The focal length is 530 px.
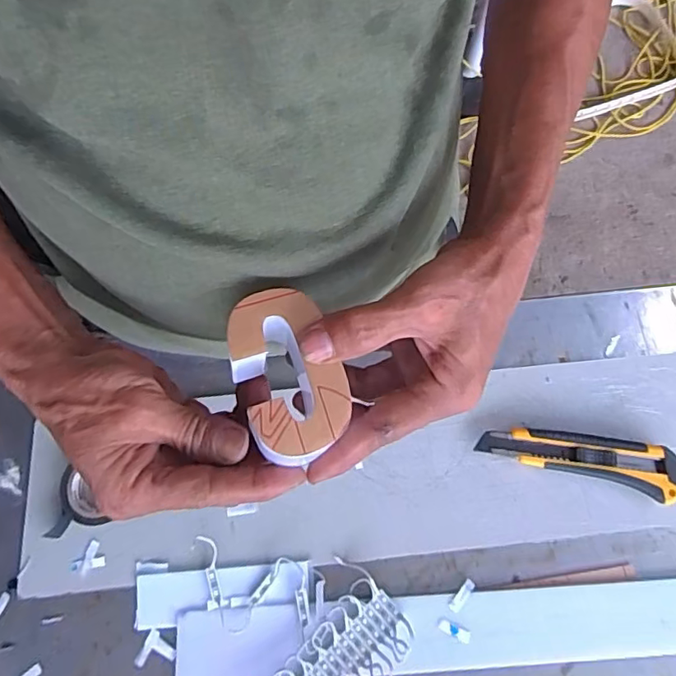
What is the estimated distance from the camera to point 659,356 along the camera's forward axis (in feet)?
1.557

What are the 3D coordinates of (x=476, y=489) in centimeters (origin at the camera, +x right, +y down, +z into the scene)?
(11.6, 12.0, 45.9)

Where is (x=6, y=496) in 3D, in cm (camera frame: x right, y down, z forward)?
(-27.3, 12.5, 48.2)

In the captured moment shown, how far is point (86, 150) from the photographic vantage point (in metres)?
0.253

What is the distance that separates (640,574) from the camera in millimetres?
450

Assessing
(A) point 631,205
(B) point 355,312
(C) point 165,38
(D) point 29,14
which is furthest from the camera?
(A) point 631,205

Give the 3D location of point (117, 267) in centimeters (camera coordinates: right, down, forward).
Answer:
(-12.0, -4.1, 29.5)

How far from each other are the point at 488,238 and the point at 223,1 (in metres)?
0.168

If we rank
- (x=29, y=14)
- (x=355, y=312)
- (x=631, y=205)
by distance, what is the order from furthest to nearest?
(x=631, y=205) → (x=355, y=312) → (x=29, y=14)

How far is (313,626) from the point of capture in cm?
44.0

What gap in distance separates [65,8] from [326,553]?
0.406 m

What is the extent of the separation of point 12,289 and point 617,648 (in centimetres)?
49.8

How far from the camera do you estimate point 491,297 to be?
0.867ft

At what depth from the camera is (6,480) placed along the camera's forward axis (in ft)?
1.586

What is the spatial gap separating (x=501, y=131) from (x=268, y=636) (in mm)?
399

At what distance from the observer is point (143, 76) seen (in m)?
0.214

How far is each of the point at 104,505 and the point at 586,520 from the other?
36.5 cm

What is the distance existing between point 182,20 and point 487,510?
1.357ft

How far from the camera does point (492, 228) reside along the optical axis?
275 millimetres

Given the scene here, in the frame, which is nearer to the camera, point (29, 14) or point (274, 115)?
point (29, 14)

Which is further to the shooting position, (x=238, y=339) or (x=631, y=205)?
(x=631, y=205)

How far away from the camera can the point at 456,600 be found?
0.445 metres
